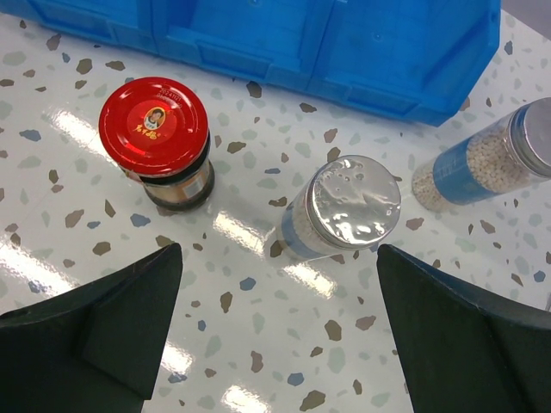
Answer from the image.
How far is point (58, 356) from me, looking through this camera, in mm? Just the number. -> 70
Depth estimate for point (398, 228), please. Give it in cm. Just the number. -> 36.5
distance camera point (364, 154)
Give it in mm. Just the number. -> 377
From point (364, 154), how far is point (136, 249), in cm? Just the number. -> 25.7
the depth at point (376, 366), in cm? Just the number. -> 33.3
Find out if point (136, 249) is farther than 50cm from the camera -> Nope
